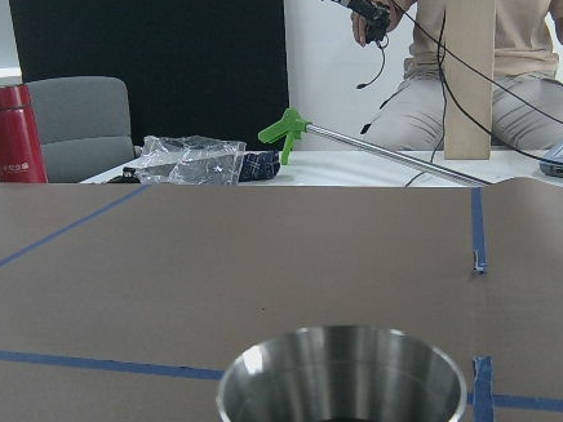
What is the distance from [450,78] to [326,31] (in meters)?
1.362

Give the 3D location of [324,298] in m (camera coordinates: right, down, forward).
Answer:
(0.030, 0.062, 0.418)

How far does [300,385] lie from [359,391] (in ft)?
0.045

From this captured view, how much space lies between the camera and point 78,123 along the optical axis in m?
2.520

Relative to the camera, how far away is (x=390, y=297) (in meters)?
0.412

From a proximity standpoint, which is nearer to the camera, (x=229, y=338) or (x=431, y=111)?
(x=229, y=338)

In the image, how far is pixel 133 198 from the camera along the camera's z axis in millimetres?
720

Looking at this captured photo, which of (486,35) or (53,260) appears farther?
(486,35)

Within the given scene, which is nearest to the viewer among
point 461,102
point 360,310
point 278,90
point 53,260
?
point 360,310

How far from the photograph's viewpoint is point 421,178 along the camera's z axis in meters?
1.106

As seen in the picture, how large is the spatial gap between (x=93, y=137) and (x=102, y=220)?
6.590ft

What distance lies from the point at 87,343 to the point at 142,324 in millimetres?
37

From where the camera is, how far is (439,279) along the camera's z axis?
1.429 ft

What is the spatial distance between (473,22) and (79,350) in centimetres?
103.3

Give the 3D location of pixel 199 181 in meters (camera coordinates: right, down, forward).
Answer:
(-0.140, -0.050, 1.046)

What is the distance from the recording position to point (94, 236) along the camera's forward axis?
59.2 centimetres

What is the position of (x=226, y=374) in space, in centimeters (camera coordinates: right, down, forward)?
(-1.1, 3.3, 12.1)

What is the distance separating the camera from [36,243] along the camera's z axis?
0.589 m

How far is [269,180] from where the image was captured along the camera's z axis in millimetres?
1184

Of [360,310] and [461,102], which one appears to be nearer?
[360,310]

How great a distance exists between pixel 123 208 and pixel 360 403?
1.924 feet

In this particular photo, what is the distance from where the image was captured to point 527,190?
618 mm

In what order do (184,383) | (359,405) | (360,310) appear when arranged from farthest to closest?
(360,310)
(184,383)
(359,405)
